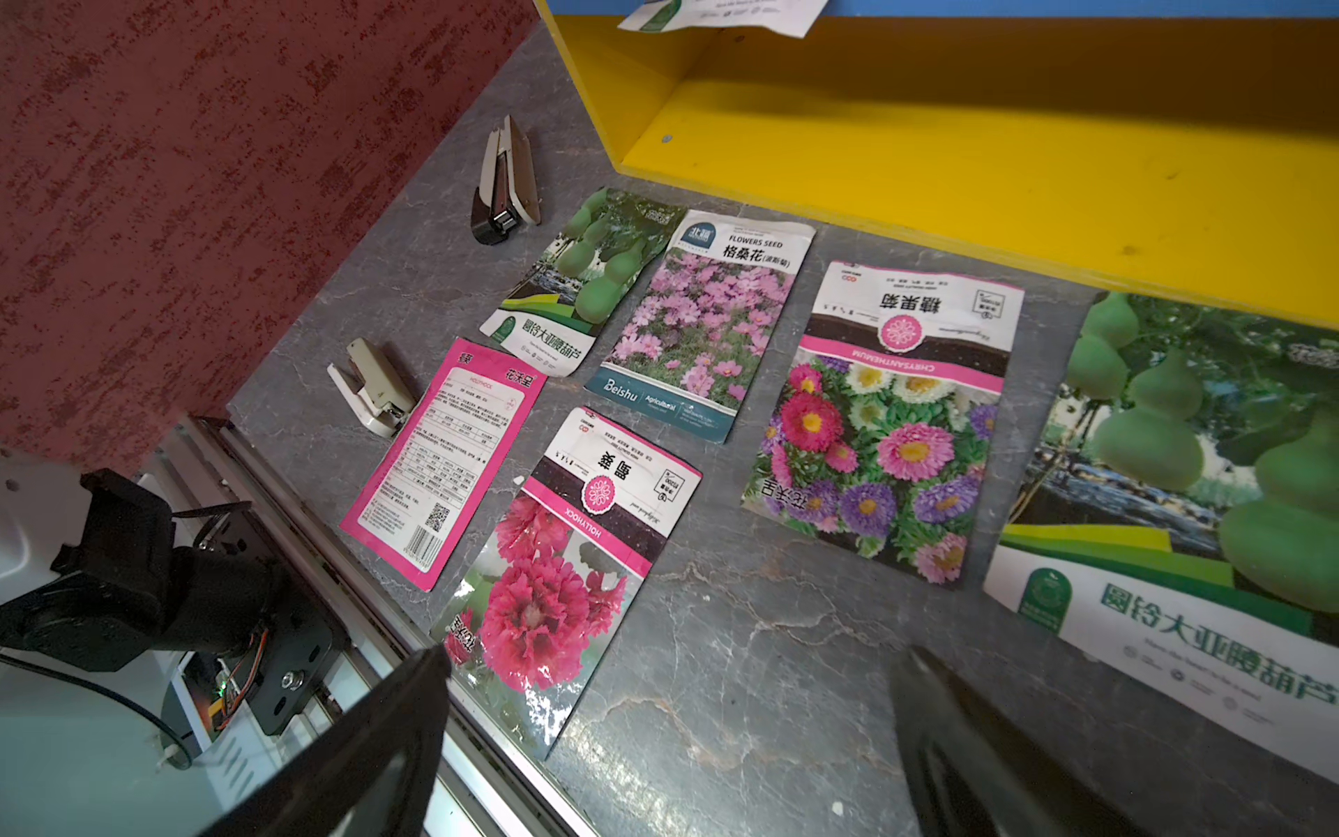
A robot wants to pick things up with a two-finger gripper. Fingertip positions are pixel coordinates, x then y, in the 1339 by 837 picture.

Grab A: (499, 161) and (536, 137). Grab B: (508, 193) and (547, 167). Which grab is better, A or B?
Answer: B

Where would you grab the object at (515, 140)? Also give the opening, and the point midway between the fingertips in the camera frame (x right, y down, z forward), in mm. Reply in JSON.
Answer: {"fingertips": [[501, 179], [548, 152]], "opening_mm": 58, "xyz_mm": [-143, -240, 496]}

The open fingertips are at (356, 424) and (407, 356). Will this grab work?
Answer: Yes

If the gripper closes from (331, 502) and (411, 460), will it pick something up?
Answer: No

